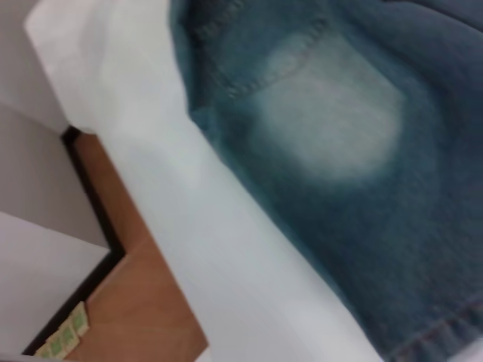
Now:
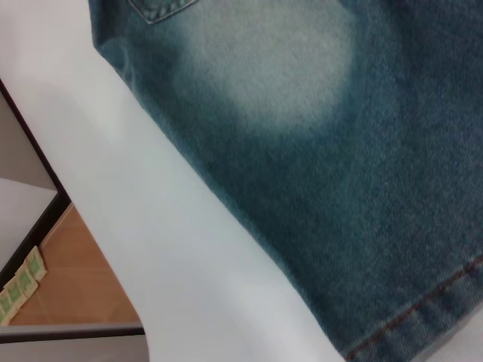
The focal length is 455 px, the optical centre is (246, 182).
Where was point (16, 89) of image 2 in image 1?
[115, 144]
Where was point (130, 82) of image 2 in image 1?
[213, 141]
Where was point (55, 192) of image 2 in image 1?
[107, 250]
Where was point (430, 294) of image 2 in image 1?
[460, 312]
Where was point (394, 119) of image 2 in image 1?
[433, 174]
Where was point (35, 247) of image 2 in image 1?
[81, 302]
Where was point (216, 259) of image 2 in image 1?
[278, 283]
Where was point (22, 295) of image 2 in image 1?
[63, 350]
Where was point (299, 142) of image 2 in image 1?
[353, 191]
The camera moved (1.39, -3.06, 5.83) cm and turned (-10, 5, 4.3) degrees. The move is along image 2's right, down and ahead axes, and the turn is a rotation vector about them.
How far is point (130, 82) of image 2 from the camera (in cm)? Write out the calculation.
In image 1: (213, 141)
Lens distortion: small
Without the rotation = (213, 141) rotated by (10, -5, -4.3) degrees = (165, 62)
Disparity in x = 165 − 130 = 35 px
Pixels from centre = 165 − 246 = -81 px
Depth = (focal length × move right − pixels from centre × move ahead) / disparity = (455 × 1.39 − (-81) × 5.83) / 35 = (632.45 − (-472.23)) / 35 = 1104.68 / 35 = 31.6 cm
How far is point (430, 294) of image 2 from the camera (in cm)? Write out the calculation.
In image 1: (460, 312)
Lens distortion: small
Without the rotation = (460, 312) rotated by (10, -5, -4.3) degrees = (413, 213)
Disparity in y = 213 − 294 = -81 px
Pixels from centre = 213 − 182 = 31 px
Depth = (focal length × move down − pixels from centre × move ahead) / disparity = (455 × (-3.06) − 31 × 5.83) / (-81) = (-1392.3 − 180.73) / (-81) = -1573.03 / (-81) = 19.4 cm
